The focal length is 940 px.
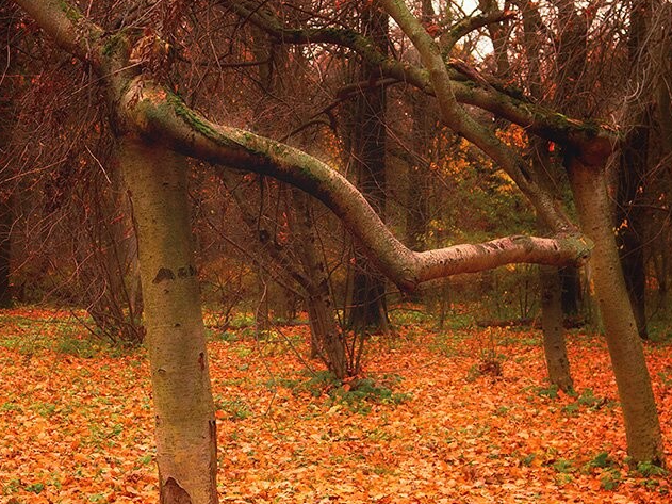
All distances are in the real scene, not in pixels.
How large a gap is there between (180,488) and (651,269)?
70.3 feet

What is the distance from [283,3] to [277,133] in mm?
2251

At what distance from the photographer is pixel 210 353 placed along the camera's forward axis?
53.1 ft

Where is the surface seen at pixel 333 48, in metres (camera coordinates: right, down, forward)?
(-0.02, -1.95, 8.98)

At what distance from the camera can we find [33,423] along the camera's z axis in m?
9.85

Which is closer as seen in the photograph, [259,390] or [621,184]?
[259,390]

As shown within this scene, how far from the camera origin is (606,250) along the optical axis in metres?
7.96

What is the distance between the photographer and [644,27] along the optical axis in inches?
306

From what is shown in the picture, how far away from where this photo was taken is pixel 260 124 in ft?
30.0

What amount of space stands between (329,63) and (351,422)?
13.4 ft

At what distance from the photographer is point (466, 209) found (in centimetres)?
1844

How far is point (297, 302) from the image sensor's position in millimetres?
16884

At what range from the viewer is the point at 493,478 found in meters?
8.23

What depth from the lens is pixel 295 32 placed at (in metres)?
7.23

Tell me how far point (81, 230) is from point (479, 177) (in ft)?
42.1

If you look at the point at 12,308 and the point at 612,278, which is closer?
the point at 612,278

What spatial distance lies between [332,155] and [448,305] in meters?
7.20

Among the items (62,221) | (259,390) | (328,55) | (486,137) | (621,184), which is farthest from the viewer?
(621,184)

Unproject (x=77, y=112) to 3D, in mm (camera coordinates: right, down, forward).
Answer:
(-1510, -815, 5344)

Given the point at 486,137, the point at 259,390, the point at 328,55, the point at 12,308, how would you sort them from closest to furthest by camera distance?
the point at 486,137 < the point at 328,55 < the point at 259,390 < the point at 12,308

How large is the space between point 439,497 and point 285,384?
545cm

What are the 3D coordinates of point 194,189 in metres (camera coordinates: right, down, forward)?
(-1.53, -0.68, 10.06)

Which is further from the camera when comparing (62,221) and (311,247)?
(311,247)
